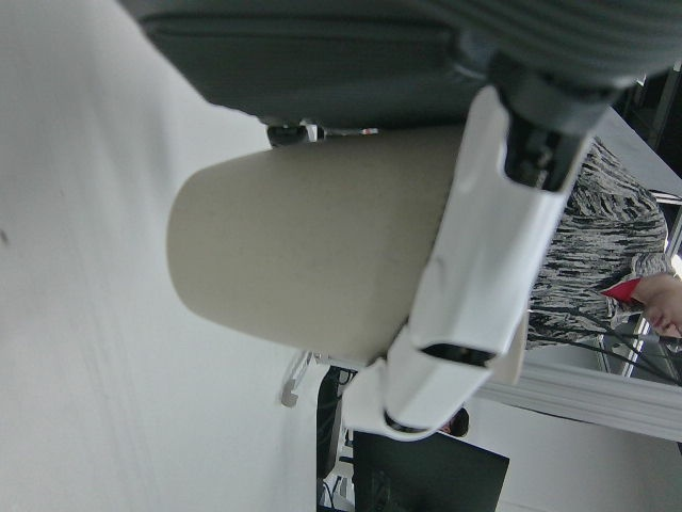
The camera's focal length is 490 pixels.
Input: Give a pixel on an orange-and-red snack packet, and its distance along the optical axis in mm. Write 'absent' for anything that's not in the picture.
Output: absent
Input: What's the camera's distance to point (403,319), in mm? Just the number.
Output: 111
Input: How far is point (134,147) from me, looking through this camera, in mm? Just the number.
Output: 270
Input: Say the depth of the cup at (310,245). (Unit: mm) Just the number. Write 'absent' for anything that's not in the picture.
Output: 121
